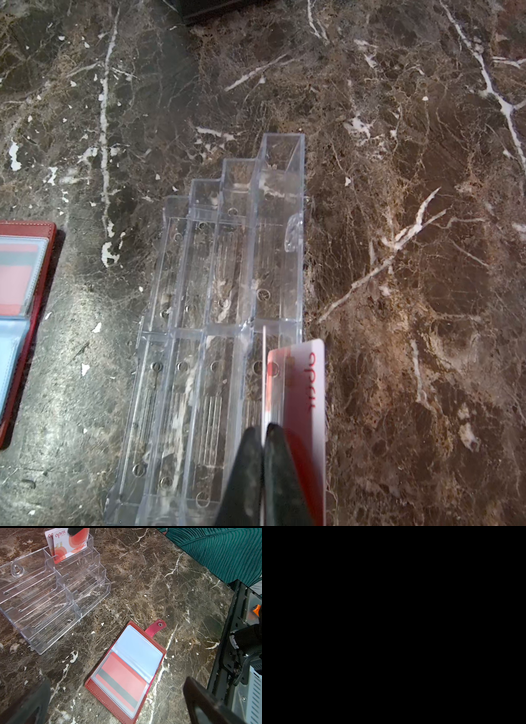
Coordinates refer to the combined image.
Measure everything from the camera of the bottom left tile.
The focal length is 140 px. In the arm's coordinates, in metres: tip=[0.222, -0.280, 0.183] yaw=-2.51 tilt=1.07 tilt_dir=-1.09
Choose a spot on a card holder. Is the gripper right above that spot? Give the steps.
Card holder: at (108, 699)
Spot straight below the gripper: (87, 696)
Gap right in the picture ≈ 0.034 m
Gap up in the picture ≈ -0.005 m
Picture right, in the arm's axes = (cos(yaw), sin(yaw)) = (cos(-2.51), sin(-2.51)) = (-0.807, -0.590)
Picture up, in the arm's axes = (-sin(yaw), cos(yaw)) = (0.590, -0.807)
Move = gap right × picture right + gap up × picture up = 0.034 × (-0.807, -0.590) + (-0.005) × (0.590, -0.807) = (-0.030, -0.016) m
Target = tip + move = (0.222, -0.280) + (-0.030, -0.016) = (0.192, -0.296) m
Distance to move = √((-0.030)² + (-0.016)²) = 0.034 m
Lined up (within 0.02 m)? 0.034 ≥ 0.02, so no
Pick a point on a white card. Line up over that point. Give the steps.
White card: at (70, 542)
Spot straight below the gripper: (87, 696)
Gap right in the picture ≈ -0.065 m
Gap up in the picture ≈ 0.221 m
Picture right, in the arm's axes = (cos(yaw), sin(yaw)) = (cos(-2.51), sin(-2.51)) = (-0.807, -0.590)
Picture up, in the arm's axes = (-sin(yaw), cos(yaw)) = (0.590, -0.807)
Move = gap right × picture right + gap up × picture up = -0.065 × (-0.807, -0.590) + 0.221 × (0.590, -0.807) = (0.183, -0.140) m
Target = tip + move = (0.222, -0.280) + (0.183, -0.140) = (0.405, -0.420) m
Distance to move = √(0.183² + (-0.140)²) = 0.230 m
Already lined up (within 0.02 m)? 0.230 ≥ 0.02, so no
